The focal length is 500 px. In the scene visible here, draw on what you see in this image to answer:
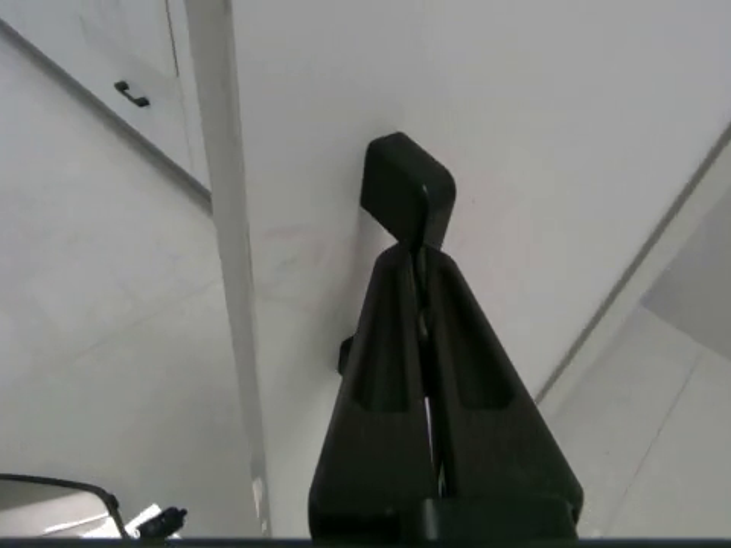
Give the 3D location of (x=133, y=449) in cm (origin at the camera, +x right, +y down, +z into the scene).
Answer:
(-34.0, 25.8, 72.8)

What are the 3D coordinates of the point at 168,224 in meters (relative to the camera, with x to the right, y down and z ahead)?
(-0.409, -0.103, 1.033)

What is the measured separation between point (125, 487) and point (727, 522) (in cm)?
88.5

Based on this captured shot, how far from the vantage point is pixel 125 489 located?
2.269 feet

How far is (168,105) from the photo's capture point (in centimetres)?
104.0

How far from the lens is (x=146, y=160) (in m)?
1.167

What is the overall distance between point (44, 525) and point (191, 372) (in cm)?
36.8

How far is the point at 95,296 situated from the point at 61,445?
0.918 feet

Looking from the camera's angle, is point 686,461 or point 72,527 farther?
point 686,461

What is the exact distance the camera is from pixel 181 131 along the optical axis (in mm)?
1071

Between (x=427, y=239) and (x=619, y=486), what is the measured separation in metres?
0.801

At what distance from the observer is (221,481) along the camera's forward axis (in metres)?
0.703

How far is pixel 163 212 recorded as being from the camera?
1.056m

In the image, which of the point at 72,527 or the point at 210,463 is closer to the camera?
the point at 72,527

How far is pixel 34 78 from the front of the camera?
1376mm

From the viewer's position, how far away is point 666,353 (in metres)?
0.930

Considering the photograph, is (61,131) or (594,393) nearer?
(594,393)

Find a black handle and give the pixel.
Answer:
(408, 181)
